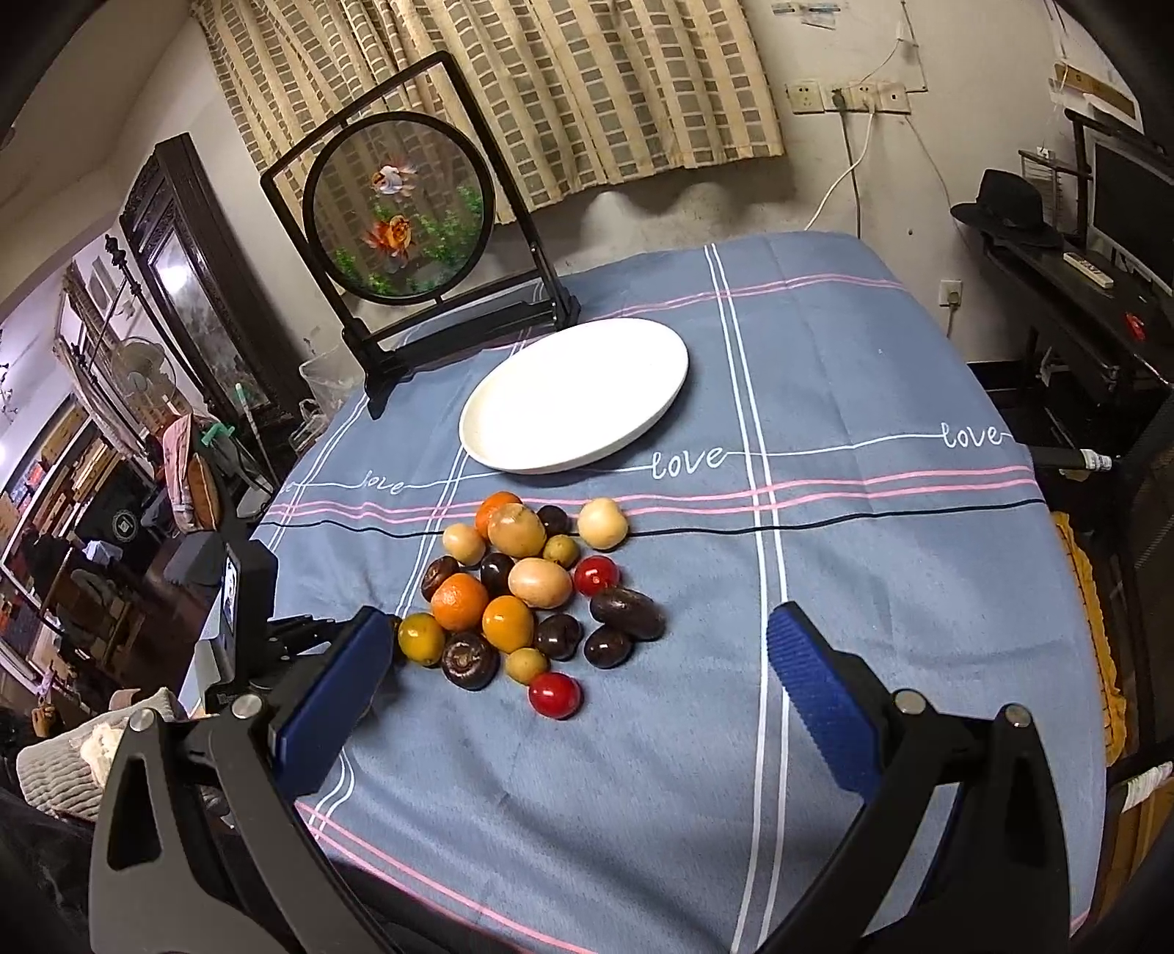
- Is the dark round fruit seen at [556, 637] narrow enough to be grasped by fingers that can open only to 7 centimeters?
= Yes.
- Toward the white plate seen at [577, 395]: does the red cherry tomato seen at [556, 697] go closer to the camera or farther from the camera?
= farther
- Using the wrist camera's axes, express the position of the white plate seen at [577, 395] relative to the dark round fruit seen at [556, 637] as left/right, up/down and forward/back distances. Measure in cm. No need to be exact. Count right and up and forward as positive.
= (1, 20, 21)
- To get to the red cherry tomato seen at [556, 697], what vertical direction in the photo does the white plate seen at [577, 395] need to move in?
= down
